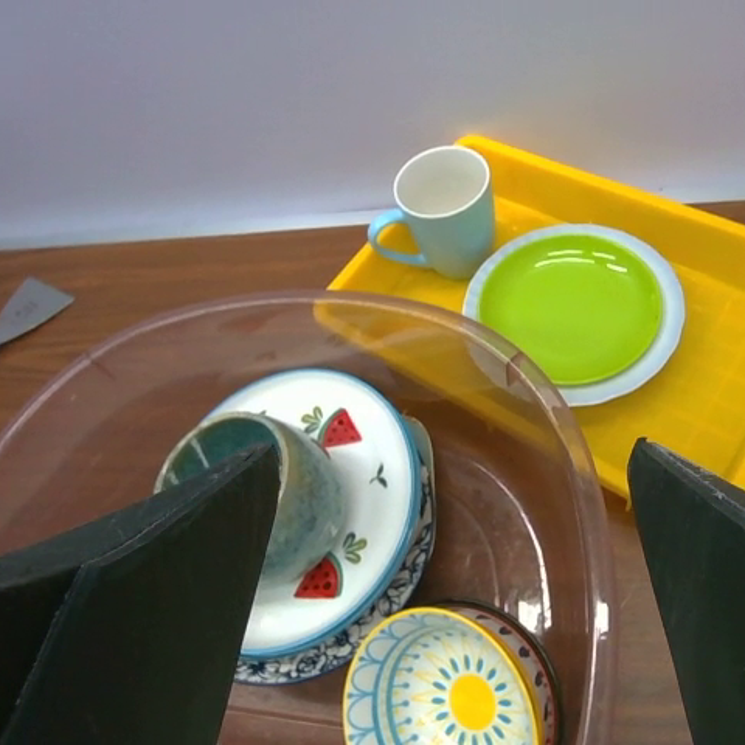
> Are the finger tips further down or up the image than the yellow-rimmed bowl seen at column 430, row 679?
The finger tips are further up in the image.
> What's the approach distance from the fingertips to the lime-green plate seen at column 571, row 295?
30.8cm in the pointing direction.
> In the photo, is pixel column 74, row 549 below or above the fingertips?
Pixel column 74, row 549 appears below the fingertips in the photo.
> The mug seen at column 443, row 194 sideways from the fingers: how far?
1.2cm to the left.
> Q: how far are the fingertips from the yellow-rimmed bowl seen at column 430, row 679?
The fingertips are 27.9cm from the yellow-rimmed bowl seen at column 430, row 679.
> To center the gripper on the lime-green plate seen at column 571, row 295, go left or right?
Right, I think.
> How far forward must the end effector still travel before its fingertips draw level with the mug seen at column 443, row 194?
That'd be 38.5cm.
